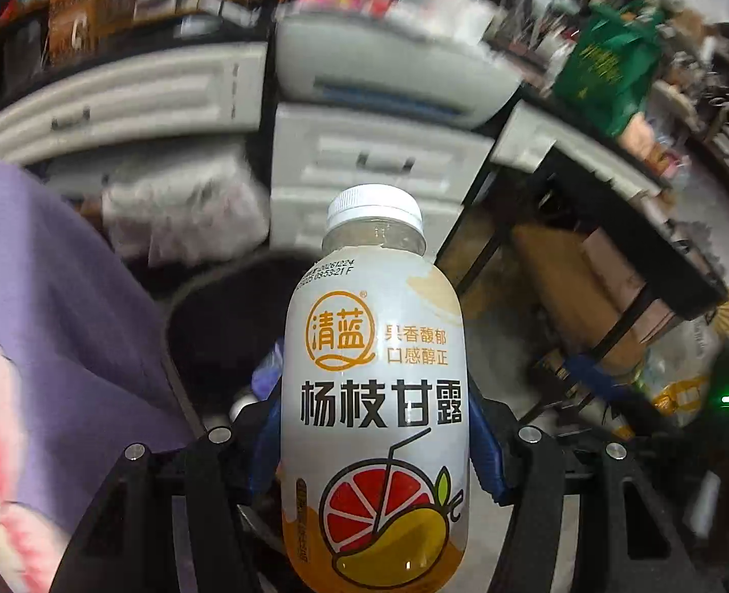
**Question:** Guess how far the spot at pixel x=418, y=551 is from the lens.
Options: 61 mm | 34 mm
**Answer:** 61 mm

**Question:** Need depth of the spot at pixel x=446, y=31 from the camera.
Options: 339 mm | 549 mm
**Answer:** 339 mm

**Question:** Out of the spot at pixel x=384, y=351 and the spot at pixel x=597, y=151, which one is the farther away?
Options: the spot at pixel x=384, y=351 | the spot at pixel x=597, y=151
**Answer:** the spot at pixel x=597, y=151

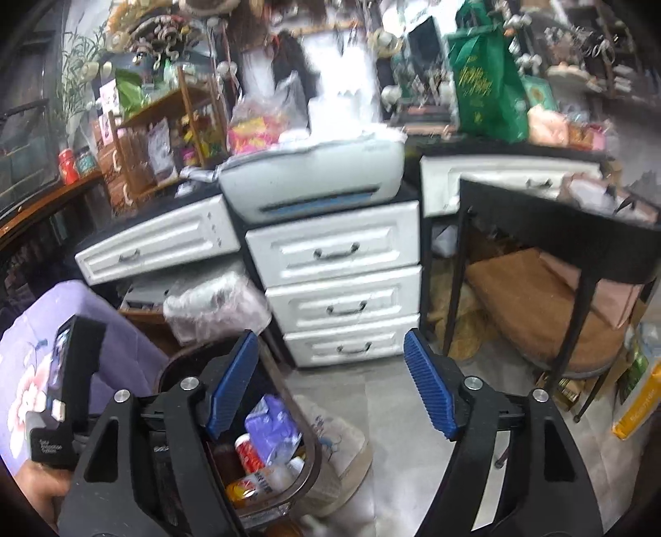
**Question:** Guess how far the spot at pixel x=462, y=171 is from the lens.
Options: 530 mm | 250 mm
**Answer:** 530 mm

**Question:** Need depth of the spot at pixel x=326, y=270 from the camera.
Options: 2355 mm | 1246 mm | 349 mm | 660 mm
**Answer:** 660 mm

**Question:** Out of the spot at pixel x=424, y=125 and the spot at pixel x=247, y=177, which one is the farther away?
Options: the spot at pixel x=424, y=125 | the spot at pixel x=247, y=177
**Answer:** the spot at pixel x=424, y=125

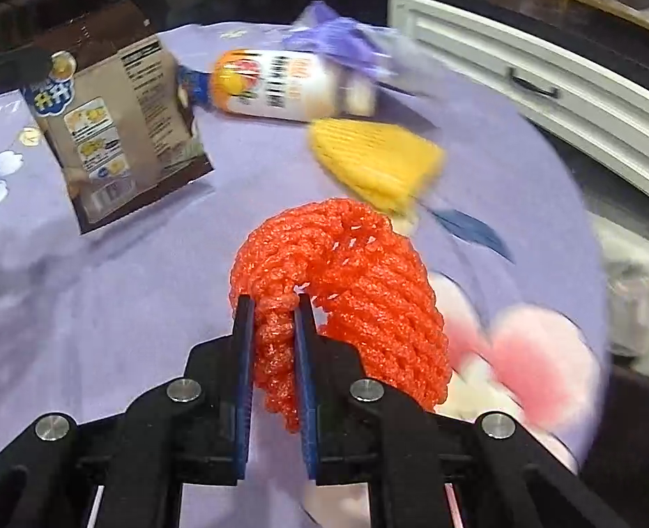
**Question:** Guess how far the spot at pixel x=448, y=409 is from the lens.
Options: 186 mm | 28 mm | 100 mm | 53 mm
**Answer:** 186 mm

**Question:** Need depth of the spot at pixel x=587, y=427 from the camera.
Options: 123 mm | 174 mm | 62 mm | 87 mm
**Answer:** 174 mm

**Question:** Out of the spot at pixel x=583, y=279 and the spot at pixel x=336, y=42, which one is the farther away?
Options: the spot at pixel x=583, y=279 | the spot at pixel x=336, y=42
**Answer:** the spot at pixel x=336, y=42

